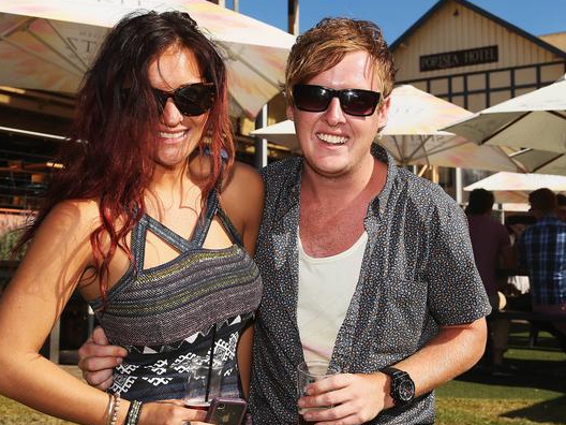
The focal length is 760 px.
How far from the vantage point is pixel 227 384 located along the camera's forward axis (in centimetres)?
192

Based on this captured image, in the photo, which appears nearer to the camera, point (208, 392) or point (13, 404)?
point (208, 392)

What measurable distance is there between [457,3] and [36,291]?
37.5 meters

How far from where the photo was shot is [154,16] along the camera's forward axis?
2.01 metres

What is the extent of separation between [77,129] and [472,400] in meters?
5.15

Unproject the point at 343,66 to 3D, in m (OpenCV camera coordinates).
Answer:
(0.17, -0.41, 2.12)

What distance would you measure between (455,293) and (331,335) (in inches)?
13.4

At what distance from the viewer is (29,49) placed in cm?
737

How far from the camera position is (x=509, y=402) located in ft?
20.6

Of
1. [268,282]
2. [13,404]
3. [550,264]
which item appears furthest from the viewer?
[550,264]

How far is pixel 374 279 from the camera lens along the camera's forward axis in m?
1.97

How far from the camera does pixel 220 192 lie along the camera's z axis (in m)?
2.13

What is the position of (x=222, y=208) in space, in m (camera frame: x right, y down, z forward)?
(-0.17, -0.01, 2.08)

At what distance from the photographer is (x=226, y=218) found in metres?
2.08

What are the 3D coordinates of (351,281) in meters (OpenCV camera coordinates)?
(0.18, 0.18, 2.01)

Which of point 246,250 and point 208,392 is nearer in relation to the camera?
point 208,392

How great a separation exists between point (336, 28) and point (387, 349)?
2.91 feet

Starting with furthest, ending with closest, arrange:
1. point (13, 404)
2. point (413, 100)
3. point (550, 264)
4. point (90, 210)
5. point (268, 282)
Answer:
1. point (413, 100)
2. point (550, 264)
3. point (13, 404)
4. point (268, 282)
5. point (90, 210)

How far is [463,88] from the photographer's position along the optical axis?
35.3 m

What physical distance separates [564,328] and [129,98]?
21.6 feet

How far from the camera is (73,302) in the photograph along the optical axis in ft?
25.8

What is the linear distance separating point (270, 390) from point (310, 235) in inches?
17.2

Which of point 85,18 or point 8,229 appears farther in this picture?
point 8,229
